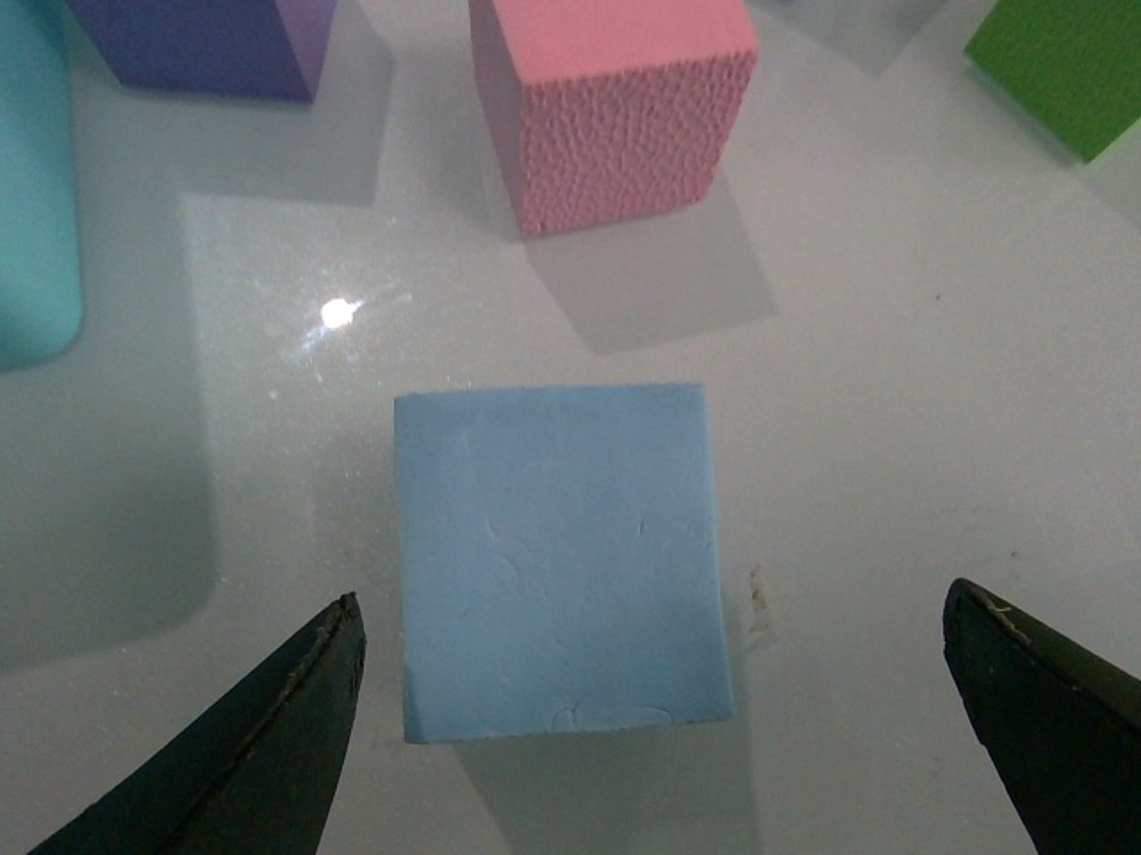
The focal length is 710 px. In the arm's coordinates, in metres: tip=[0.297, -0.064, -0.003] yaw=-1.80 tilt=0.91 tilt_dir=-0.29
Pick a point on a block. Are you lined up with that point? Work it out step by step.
Block: pixel (560, 554)
Where the gripper would land if it went straight down: (610, 609)
Gap right in the image ~ -0.009 m
Gap up in the image ~ 0.009 m
Image right, in the arm's axes = (cos(yaw), sin(yaw)) = (cos(-1.80), sin(-1.80)) = (-0.227, -0.974)
Image up, in the arm's axes = (-sin(yaw), cos(yaw)) = (0.974, -0.227)
Move = gap right * image right + gap up * image up = -0.009 * (-0.227, -0.974) + 0.009 * (0.974, -0.227) = (0.011, 0.007) m
Target = tip + move = (0.297, -0.064) + (0.011, 0.007) = (0.308, -0.057) m
Length of the move = sqrt(0.011**2 + 0.007**2) = 0.013 m
Lined up (within 0.02 m)? 0.013 < 0.02, so yes
